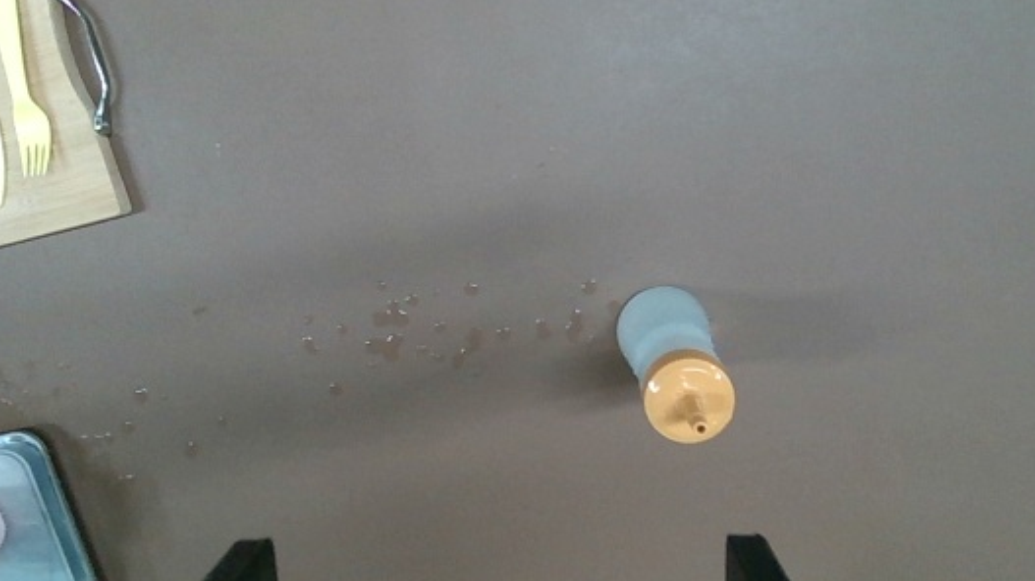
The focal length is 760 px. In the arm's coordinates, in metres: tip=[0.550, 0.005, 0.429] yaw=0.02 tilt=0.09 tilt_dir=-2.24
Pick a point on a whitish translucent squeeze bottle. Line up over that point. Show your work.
Whitish translucent squeeze bottle: at (660, 326)
Spot straight below the gripper: (568, 242)
Error right in the picture ≈ 0.066 m
Error up in the picture ≈ -0.050 m
Picture right, in the arm's axes = (cos(yaw), sin(yaw)) = (cos(0.02), sin(0.02)) = (1.000, 0.020)
Picture up, in the arm's axes = (-sin(yaw), cos(yaw)) = (-0.020, 1.000)
Move = error right * picture right + error up * picture up = 0.066 * (1.000, 0.020) + (-0.050) * (-0.020, 1.000) = (0.067, -0.049) m
Target = tip + move = (0.550, 0.005) + (0.067, -0.049) = (0.617, -0.044) m
Length of the move = sqrt(0.067^2 + (-0.049)^2) = 0.083 m
Lined up already (within 0.02 m)? 0.083 >= 0.02, so no
